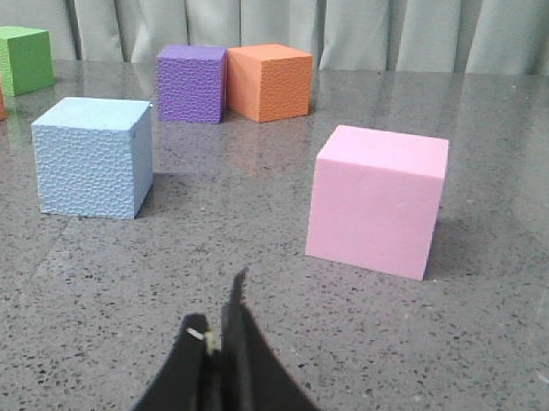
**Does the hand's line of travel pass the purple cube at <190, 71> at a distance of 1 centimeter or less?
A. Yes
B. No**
B.

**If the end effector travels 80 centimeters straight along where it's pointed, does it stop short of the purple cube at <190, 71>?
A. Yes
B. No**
B.

